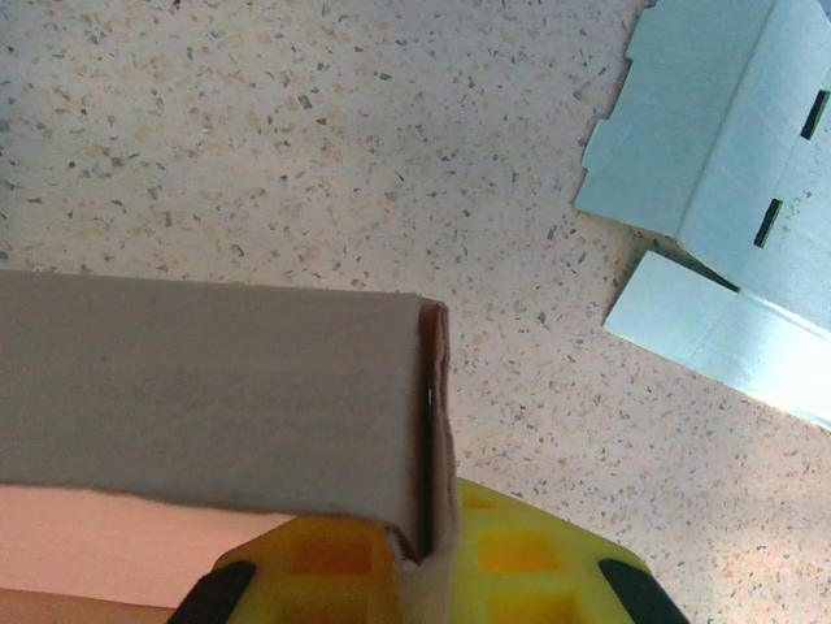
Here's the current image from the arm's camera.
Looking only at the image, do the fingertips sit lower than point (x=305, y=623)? No
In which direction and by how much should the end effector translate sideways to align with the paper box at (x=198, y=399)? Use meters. 0.030 m left
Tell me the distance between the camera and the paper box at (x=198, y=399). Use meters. 0.067 m
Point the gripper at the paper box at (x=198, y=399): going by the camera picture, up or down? Up
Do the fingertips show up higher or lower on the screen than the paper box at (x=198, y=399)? Lower
